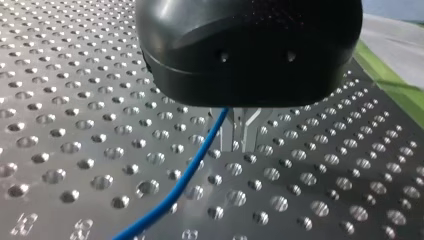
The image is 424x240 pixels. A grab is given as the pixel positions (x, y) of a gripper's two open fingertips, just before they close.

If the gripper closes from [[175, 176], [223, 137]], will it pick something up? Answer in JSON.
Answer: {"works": true}

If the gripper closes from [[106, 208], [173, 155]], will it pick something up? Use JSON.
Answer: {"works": false, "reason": "misses"}

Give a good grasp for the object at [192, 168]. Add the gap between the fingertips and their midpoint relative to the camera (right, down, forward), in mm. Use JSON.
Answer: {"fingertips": [[152, 161], [245, 147]], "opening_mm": 52, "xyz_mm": [-7, 12, 156]}

